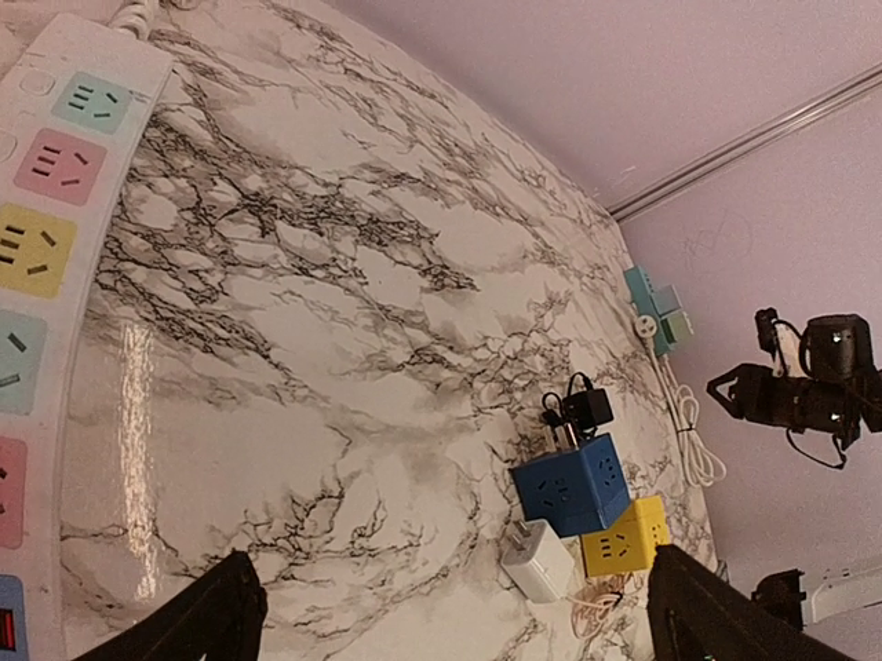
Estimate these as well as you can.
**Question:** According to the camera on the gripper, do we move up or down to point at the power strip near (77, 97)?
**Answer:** Go up to aim at the power strip near (77, 97).

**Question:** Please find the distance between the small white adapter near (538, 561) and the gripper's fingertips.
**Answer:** 19.9 centimeters.

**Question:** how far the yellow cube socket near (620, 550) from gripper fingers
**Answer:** Approximately 29.6 centimeters.

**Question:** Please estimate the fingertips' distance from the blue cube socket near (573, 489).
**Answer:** 22.1 centimeters in a straight line.

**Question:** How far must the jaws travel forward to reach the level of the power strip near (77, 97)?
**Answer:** Still 11.3 centimeters.

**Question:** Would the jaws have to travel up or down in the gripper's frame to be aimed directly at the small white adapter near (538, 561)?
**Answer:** In the tool frame, pointing straight at the small white adapter near (538, 561) requires the gripper to move down.

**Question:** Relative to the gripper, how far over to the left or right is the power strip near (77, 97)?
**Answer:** 16.9 centimeters to the left, roughly.

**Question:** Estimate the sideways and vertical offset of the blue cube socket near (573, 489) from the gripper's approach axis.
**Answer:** In the end effector's frame, pointing the fingers straight at the blue cube socket near (573, 489) calls for a shift of 8.1 centimeters to the right and 12.6 centimeters down.

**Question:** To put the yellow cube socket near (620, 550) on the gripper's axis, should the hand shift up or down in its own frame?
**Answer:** For pointing at the yellow cube socket near (620, 550), the required vertical shift in gripper coordinates is down.

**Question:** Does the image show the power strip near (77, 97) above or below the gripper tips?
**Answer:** In the image, the power strip near (77, 97) is above the gripper tips.

